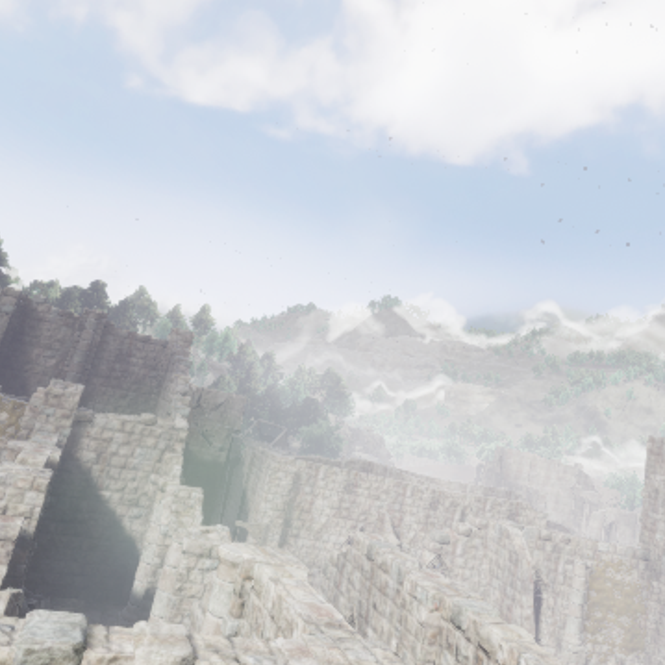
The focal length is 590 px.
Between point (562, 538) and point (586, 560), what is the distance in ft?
5.44

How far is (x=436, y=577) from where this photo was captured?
1443 cm

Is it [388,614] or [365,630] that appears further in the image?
[365,630]

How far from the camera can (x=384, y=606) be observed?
51.2ft

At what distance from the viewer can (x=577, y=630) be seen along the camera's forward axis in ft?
96.9

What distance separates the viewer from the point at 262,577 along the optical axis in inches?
428

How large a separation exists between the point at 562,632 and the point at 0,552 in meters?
26.1

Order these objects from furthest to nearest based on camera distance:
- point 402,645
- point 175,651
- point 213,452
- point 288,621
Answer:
point 213,452
point 402,645
point 288,621
point 175,651

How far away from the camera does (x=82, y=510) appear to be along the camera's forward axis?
2469 cm

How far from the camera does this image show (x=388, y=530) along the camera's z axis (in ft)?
90.6

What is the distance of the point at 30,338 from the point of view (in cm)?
3271

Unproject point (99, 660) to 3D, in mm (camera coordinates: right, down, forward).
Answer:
(-2410, 3369, 6408)

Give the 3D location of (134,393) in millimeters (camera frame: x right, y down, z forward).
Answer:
(-11367, 3431, 34461)

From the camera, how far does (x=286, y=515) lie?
3027 centimetres

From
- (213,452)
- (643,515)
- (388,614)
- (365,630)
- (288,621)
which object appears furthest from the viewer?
(213,452)

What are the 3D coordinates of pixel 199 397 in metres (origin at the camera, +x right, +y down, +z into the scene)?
(-10.70, 5.10, 48.21)

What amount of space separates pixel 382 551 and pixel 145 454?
1302 centimetres

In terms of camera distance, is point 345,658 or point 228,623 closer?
point 345,658

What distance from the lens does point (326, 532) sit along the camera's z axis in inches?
1213

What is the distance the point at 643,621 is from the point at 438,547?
12.3 meters

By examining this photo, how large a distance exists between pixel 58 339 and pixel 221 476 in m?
15.5

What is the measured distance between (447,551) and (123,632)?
943 inches
